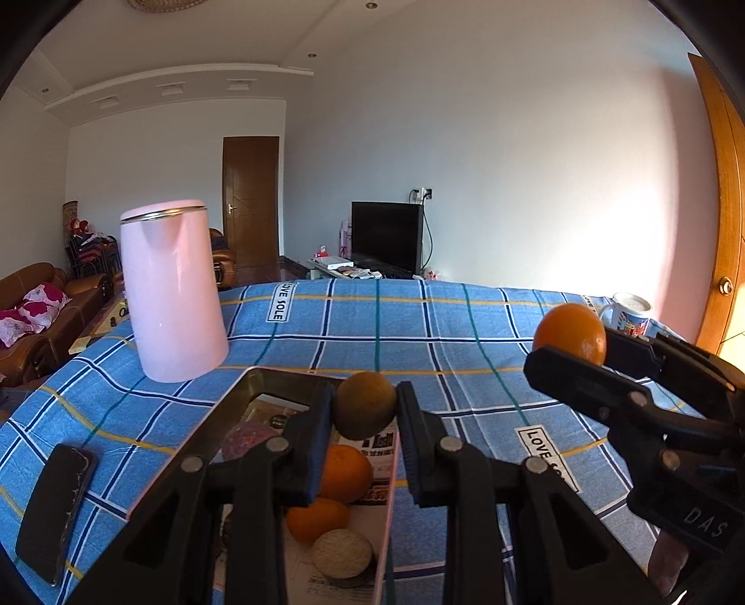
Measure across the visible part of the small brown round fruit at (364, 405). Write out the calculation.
Actual size ≈ 2.8 cm
Opposite edges: (364, 371), (364, 439)
Size in pixels = 439 − 371 = 68 px
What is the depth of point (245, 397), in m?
0.253
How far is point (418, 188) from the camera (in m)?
1.743
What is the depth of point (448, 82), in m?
1.256
